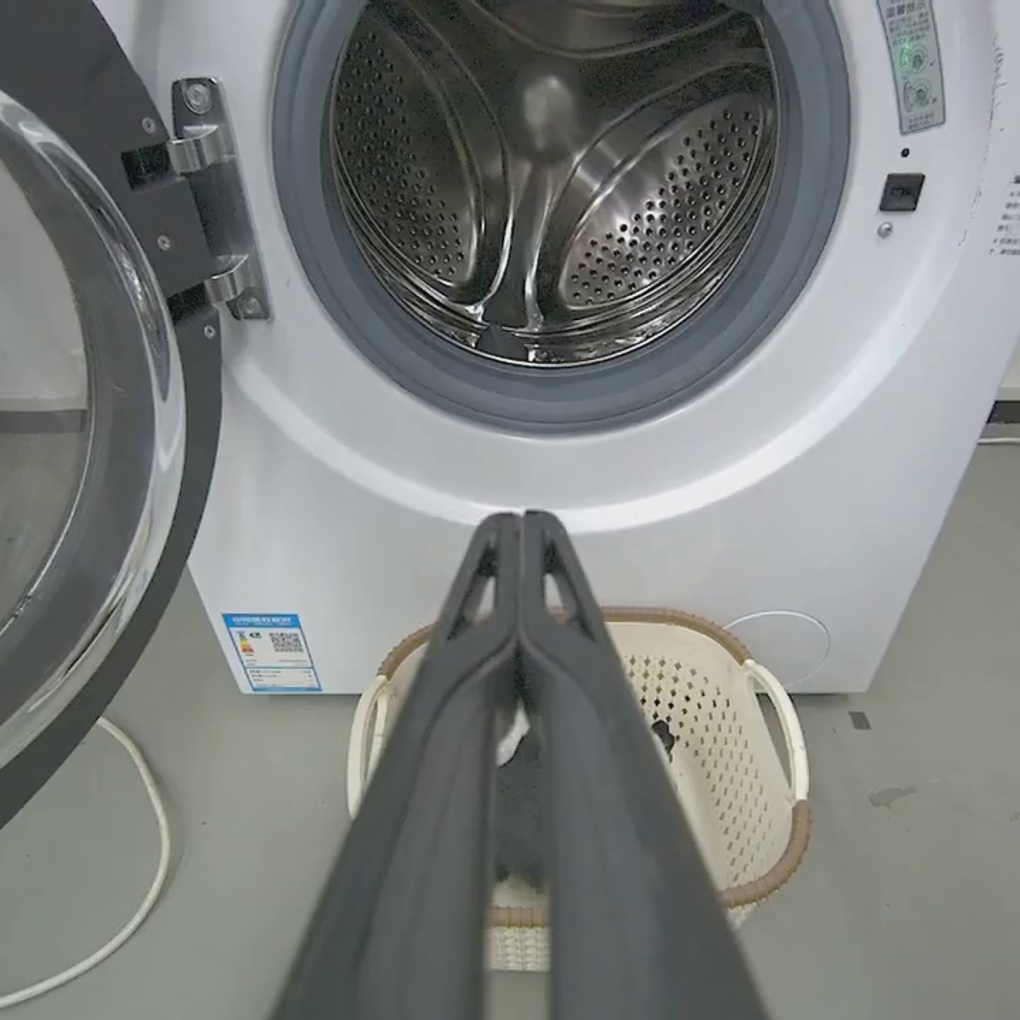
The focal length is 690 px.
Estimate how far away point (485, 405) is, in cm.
49.5
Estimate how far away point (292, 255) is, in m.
0.433
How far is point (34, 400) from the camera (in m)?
0.320
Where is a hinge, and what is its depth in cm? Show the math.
Location: (200, 150)
Edge pixels: (186, 78), (237, 317)
Size in pixels = sqrt((237 - 186)^2 + (317 - 78)^2) = 244 px
Real size: about 13.8 cm
Distance = focal length * real size / size in pixels = 690 * 13.8 / 244 = 39.0 cm
